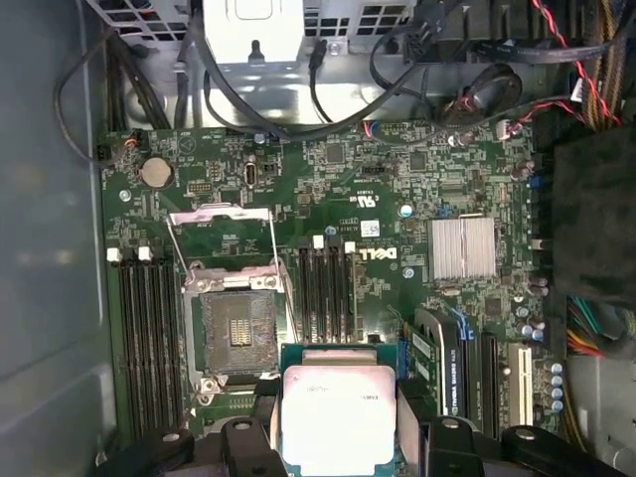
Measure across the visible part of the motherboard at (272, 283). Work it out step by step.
Actual size ≈ 30.6 cm
Edge pixels: (109, 286), (541, 280)
Size in the image = √((541 - 109)² + (286 - 280)²) = 432 px
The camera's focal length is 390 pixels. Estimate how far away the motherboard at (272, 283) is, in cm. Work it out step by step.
Depth = focal length · actual size / size in the image = 390 · 30.6 / 432 = 27.6 cm
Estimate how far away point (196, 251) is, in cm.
27.7
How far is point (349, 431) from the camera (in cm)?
14.4
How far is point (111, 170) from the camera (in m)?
0.272
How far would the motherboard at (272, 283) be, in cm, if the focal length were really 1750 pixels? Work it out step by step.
Depth = focal length · actual size / size in the image = 1750 · 30.6 / 432 = 124.0 cm
